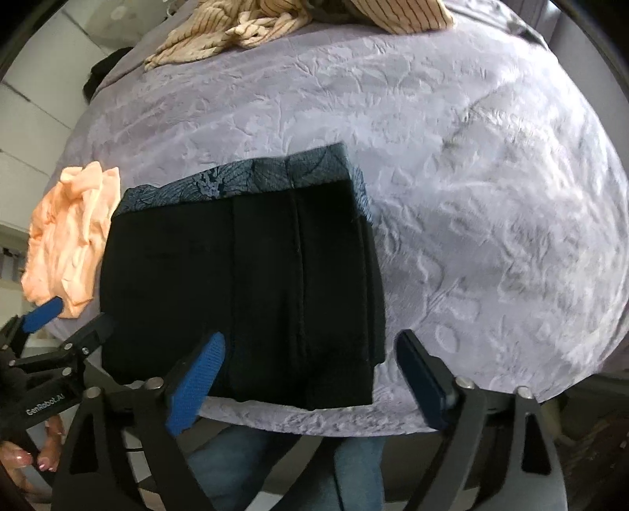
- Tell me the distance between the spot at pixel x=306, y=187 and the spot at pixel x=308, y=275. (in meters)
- 0.058 meters.
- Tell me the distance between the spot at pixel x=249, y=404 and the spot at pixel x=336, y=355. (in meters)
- 0.115 meters.
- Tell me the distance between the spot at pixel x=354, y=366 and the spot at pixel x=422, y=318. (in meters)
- 0.078 meters.
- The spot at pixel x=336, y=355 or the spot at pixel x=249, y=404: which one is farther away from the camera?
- The spot at pixel x=249, y=404.
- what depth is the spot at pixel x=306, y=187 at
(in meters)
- 0.154 meters.
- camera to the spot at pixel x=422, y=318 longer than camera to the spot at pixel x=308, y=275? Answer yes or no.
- Yes.
